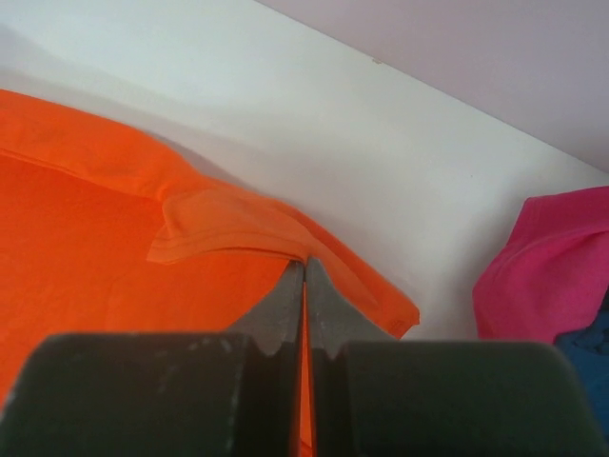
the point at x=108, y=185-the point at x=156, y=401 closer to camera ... the point at x=156, y=401
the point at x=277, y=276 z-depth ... 353 millimeters
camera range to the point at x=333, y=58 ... 384 millimeters
